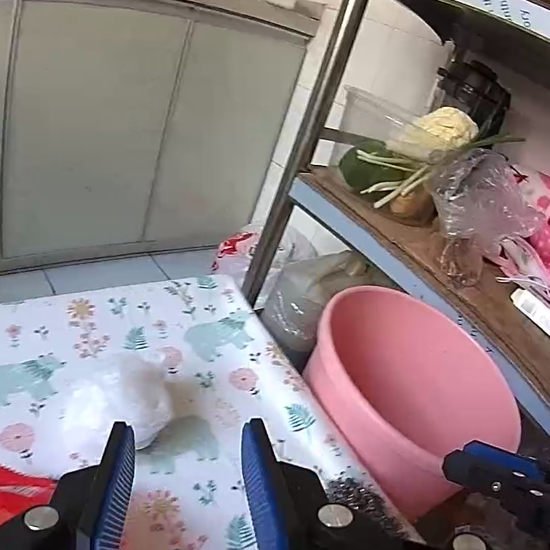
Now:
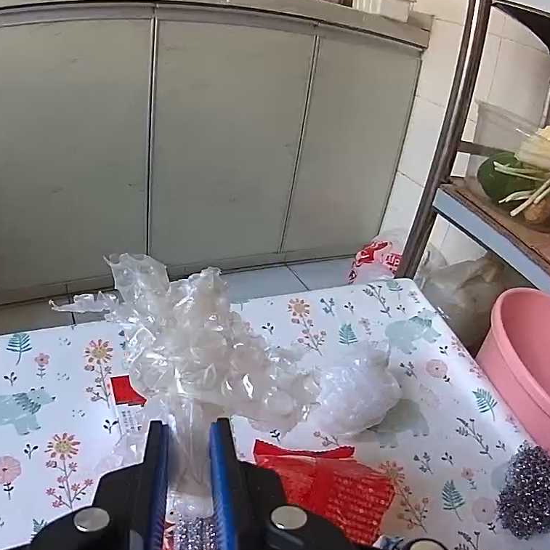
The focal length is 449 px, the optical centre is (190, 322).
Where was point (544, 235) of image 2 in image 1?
[413, 229]
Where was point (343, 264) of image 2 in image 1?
[208, 255]
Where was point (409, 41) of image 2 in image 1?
[294, 28]
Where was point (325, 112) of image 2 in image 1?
[194, 98]
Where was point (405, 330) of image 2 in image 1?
[210, 334]
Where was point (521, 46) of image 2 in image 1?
[413, 37]
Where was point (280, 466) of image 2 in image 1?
out of view
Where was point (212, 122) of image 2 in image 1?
[71, 107]
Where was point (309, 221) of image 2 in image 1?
[174, 210]
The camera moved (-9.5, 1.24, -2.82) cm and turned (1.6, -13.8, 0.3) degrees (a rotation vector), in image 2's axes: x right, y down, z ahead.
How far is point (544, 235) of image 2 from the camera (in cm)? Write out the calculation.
Match in image 1: (413, 229)
Lens distortion: too large to triangulate
Depth ≈ 53.0 cm
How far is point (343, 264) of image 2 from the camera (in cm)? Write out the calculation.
Match in image 1: (208, 255)
Lens distortion: too large to triangulate
Depth ≈ 135.5 cm
